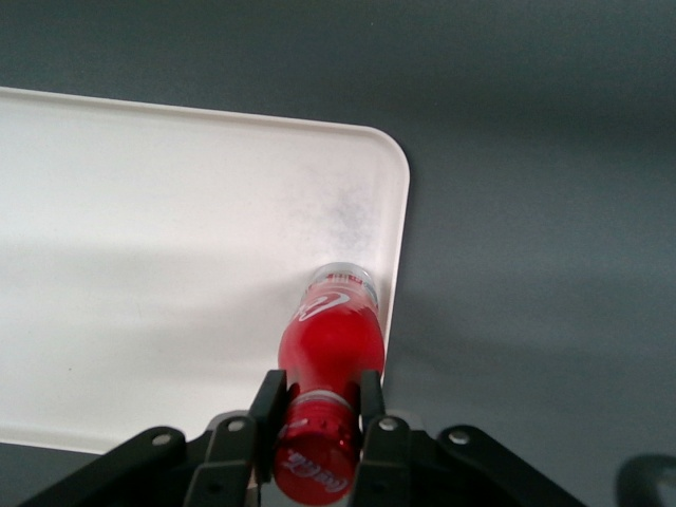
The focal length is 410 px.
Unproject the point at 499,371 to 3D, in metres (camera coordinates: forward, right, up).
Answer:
(0.308, 0.119, -0.089)

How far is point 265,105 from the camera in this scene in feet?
0.943

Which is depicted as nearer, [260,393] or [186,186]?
[260,393]

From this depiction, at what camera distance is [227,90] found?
11.28 inches

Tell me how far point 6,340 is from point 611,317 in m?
0.461

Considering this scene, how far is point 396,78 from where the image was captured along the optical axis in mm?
283

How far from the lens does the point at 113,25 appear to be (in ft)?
0.927

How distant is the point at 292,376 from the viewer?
0.153 meters

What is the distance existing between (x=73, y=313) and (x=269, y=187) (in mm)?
180

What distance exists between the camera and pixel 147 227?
0.983ft

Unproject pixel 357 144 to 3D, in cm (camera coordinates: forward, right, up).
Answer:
(28.8, 1.0, 7.8)

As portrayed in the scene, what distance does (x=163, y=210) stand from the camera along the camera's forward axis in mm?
298

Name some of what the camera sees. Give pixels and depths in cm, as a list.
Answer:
- coke bottle (326, 348): 16.1 cm
- tray (158, 264): 30.3 cm

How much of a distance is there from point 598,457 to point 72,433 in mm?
416

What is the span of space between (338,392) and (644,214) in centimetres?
27.8

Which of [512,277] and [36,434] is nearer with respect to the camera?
[512,277]

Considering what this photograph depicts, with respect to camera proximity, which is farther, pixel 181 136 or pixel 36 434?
pixel 36 434

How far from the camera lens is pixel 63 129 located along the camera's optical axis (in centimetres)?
29.2
